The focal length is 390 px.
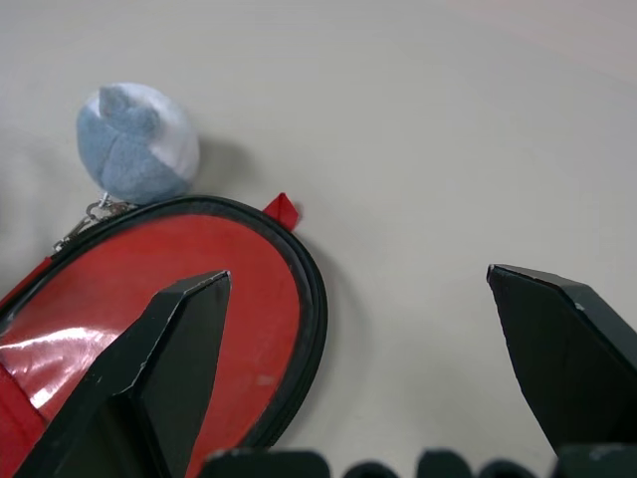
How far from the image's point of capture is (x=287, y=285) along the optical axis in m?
0.228

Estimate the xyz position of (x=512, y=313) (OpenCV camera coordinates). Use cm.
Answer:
(4.6, 1.7, 9.1)

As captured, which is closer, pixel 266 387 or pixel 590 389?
pixel 590 389

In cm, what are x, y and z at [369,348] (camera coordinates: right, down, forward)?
(3.0, 5.9, 21.4)

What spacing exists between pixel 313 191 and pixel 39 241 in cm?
18.5

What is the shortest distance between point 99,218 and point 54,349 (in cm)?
8.9

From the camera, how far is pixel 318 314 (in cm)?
22.0

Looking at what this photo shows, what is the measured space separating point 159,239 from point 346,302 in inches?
5.00

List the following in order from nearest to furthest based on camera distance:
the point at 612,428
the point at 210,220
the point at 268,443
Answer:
the point at 612,428, the point at 268,443, the point at 210,220

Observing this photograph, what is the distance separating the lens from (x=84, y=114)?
232mm

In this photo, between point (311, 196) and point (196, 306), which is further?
point (311, 196)

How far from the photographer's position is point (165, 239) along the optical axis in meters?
0.255

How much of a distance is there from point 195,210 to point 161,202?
0.084 feet

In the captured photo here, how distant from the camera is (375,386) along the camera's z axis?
0.203m

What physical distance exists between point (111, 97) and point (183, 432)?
0.708 ft

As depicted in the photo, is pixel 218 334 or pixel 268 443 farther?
pixel 268 443

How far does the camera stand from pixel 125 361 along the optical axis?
6.2 centimetres

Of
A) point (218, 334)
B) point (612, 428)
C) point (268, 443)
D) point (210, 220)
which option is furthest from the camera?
point (210, 220)

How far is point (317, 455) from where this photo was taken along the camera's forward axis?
0.053 metres

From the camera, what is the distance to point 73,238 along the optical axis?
0.844ft

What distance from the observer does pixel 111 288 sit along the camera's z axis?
243 mm

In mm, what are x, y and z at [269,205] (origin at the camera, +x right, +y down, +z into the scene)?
(-30, -22, 266)

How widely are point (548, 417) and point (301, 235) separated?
0.191 meters
